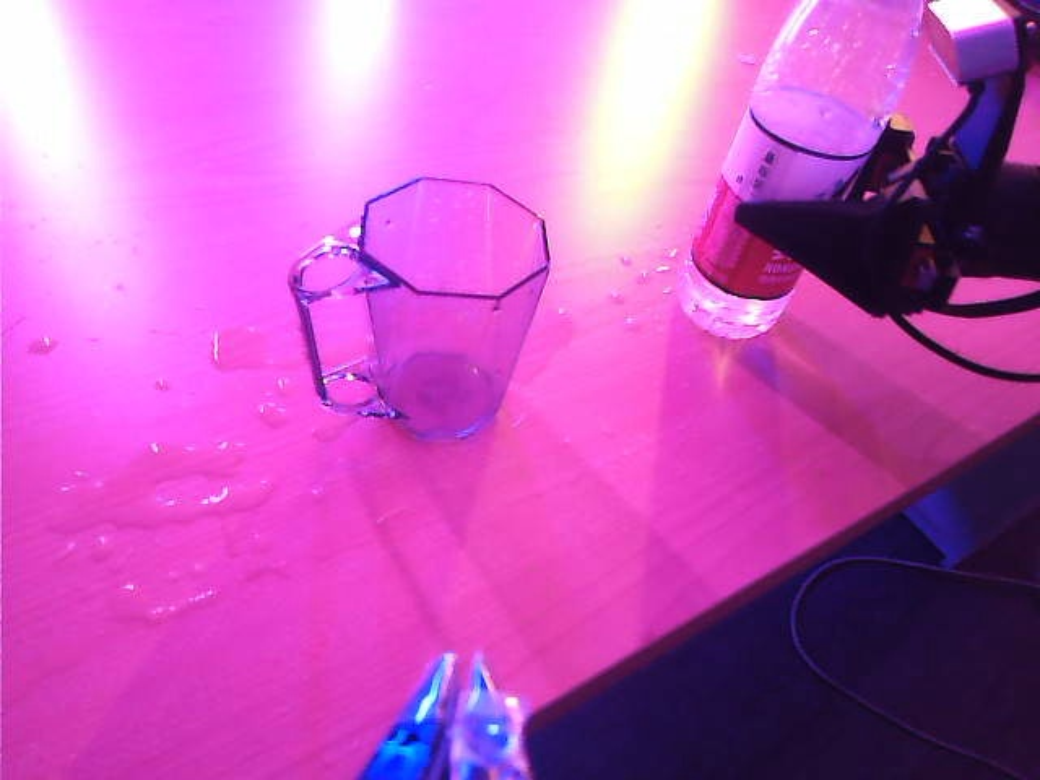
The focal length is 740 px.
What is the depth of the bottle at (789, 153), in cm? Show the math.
Real size ≈ 6.1 cm
Endpoints: (737, 129), (848, 181)
Apparent size = √((848 − 737)² + (181 − 129)²) = 123 px
Depth = focal length × real size ÷ apparent size = 740 × 6.1 ÷ 123 = 36.7 cm
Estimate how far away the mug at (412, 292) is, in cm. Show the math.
Real size ≈ 11.6 cm
Endpoints: (372, 415), (450, 179)
Apparent size = √((450 − 372)² + (415 − 179)²) = 249 px
Depth = focal length × real size ÷ apparent size = 740 × 11.6 ÷ 249 = 34.5 cm
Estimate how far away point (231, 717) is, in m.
0.268
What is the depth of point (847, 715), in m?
1.149
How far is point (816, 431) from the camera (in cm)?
41.1
